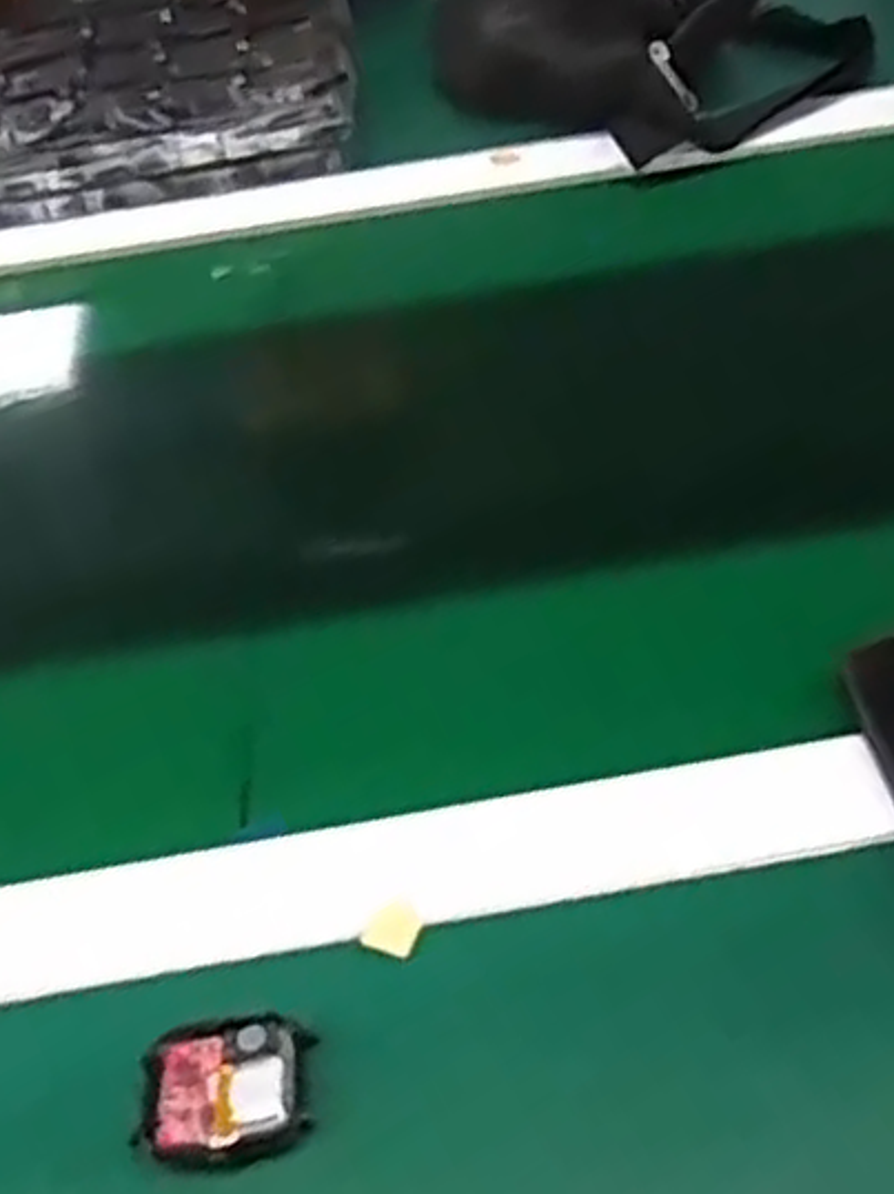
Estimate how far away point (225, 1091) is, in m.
0.402
